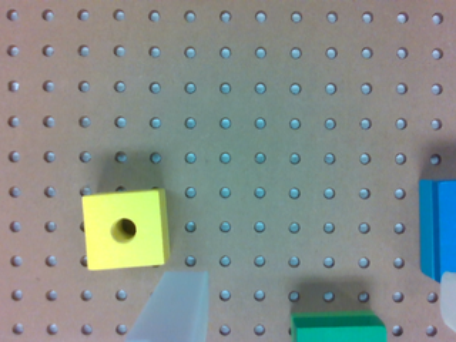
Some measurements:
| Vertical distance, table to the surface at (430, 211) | 1.6 cm |
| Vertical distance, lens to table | 30.9 cm |
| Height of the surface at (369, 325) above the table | 2.7 cm |
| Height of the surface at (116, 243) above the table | 3.0 cm |
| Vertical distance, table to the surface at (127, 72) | 0.0 cm |
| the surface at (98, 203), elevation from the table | 3.0 cm |
